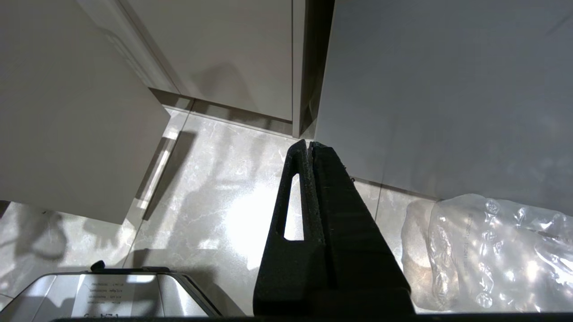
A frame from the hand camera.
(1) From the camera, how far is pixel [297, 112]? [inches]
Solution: roughly 28.7 in
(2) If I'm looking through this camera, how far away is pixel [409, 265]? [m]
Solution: roughly 0.807 m
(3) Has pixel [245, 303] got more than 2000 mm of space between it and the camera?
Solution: nope
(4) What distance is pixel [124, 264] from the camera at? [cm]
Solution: roughly 77.9 cm
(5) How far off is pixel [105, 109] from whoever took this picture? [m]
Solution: roughly 0.584 m
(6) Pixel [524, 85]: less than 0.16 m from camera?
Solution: nope
